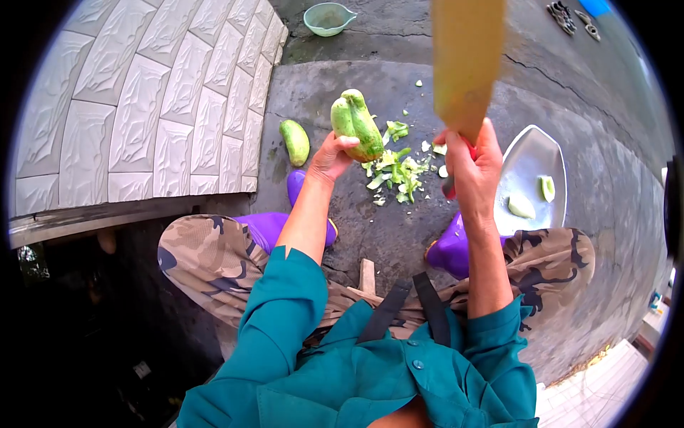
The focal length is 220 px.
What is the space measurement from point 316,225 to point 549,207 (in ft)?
2.376

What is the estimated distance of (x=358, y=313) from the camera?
0.303 m

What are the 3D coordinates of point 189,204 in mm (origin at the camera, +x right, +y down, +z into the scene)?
(-566, -25, 641)

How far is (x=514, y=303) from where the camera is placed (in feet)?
0.678

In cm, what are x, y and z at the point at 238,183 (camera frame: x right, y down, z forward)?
(-29.4, -7.7, 53.9)

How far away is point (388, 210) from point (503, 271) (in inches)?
15.93

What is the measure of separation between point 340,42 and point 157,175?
731mm

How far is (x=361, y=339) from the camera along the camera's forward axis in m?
0.257

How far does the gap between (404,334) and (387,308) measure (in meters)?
0.049

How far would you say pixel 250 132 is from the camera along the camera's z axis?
565 millimetres

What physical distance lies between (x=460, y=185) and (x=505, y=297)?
0.159m

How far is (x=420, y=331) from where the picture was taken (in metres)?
0.279

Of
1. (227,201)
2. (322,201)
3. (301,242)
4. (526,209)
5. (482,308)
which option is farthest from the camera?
(227,201)

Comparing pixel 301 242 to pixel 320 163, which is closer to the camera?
pixel 301 242

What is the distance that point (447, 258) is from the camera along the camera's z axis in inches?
19.28

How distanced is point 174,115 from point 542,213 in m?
1.000

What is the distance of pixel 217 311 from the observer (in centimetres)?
26.7

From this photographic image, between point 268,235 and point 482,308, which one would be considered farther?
point 268,235

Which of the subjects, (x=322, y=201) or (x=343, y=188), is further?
(x=343, y=188)

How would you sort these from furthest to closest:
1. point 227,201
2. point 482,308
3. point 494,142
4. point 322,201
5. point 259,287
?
point 227,201 > point 322,201 > point 259,287 > point 482,308 > point 494,142

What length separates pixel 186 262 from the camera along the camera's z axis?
245 mm

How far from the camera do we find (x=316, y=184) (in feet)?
1.235

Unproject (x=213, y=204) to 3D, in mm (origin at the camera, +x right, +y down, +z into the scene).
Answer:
(-468, -26, 663)
